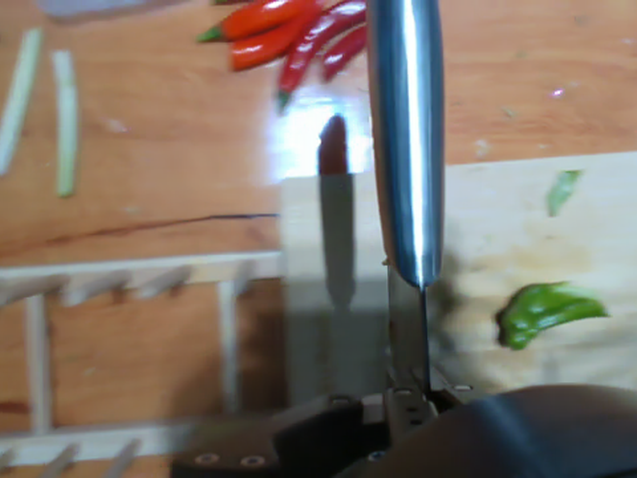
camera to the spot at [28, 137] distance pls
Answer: 41.9 cm
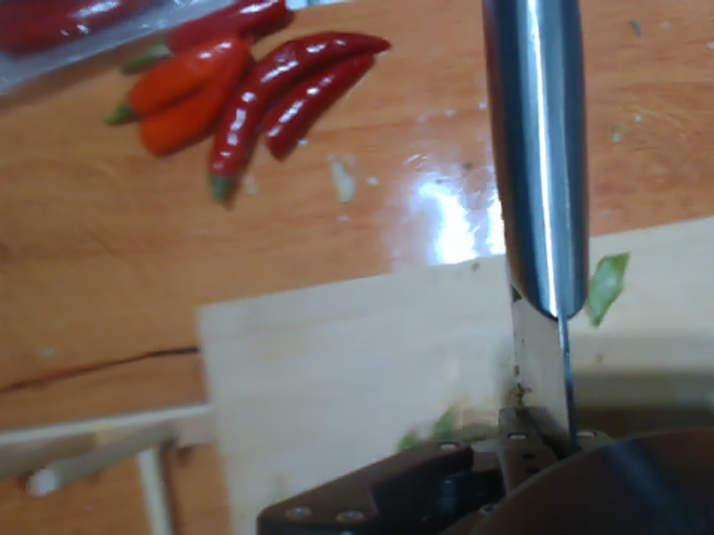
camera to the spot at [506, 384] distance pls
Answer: 30.1 cm
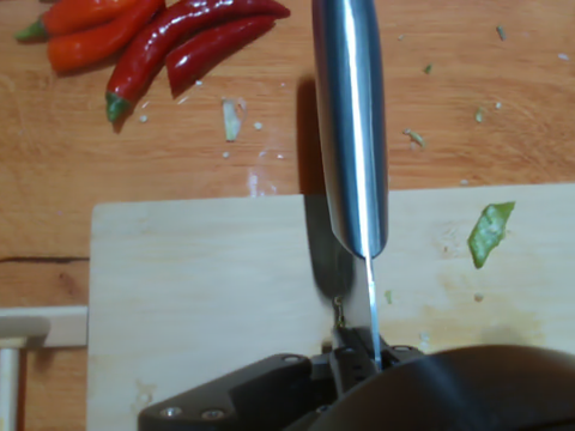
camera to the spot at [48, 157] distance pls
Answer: 28.8 cm
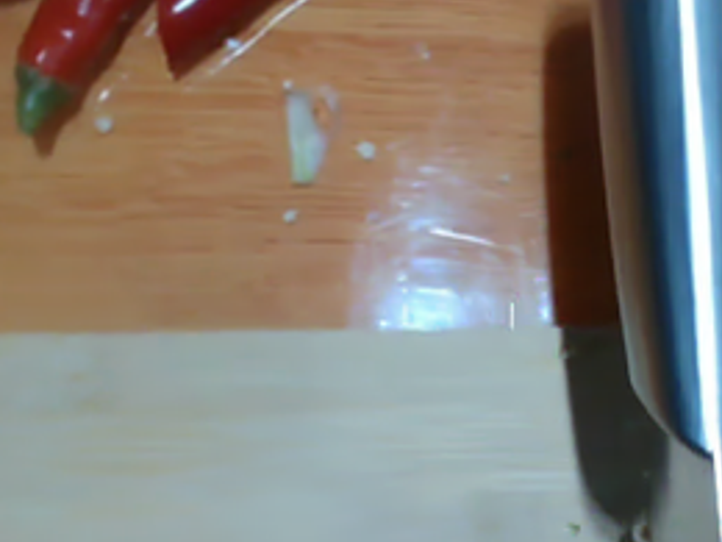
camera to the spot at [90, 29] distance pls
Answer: 30.4 cm
